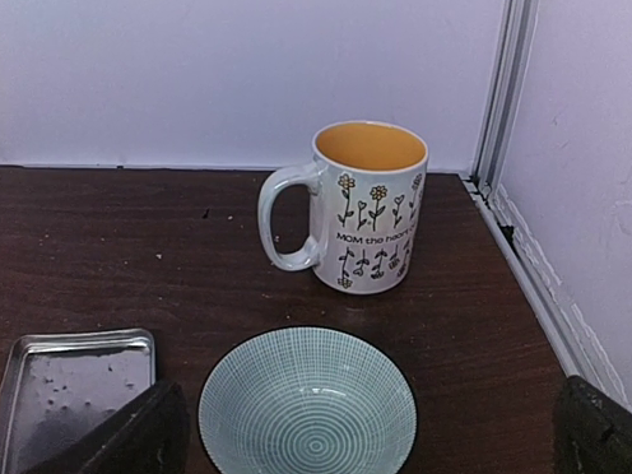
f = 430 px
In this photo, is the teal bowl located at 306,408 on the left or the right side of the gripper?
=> left
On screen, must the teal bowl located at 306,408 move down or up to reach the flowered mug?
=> up
